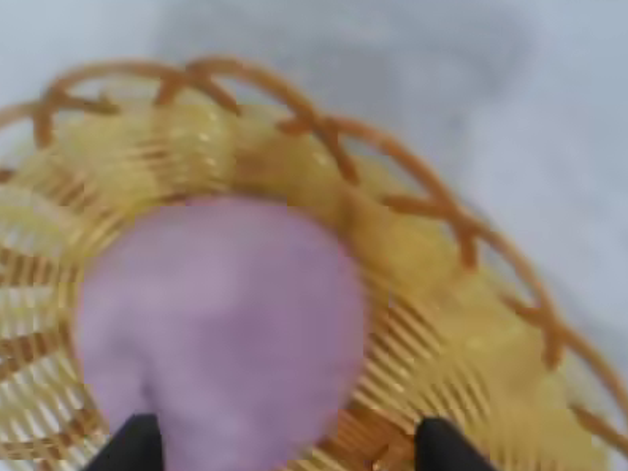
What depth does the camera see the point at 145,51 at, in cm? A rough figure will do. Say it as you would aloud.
Twenty-six centimetres
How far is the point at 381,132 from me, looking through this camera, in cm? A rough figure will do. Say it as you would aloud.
Twenty-six centimetres
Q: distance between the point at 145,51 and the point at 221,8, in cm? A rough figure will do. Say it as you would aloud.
Three centimetres
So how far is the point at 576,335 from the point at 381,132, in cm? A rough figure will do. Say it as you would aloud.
Nine centimetres
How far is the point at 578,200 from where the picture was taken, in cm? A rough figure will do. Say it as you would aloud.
Twenty-seven centimetres
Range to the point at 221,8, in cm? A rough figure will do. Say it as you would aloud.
Twenty-six centimetres
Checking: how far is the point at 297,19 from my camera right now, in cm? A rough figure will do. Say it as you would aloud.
Twenty-six centimetres
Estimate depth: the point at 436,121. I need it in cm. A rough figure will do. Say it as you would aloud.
Twenty-seven centimetres
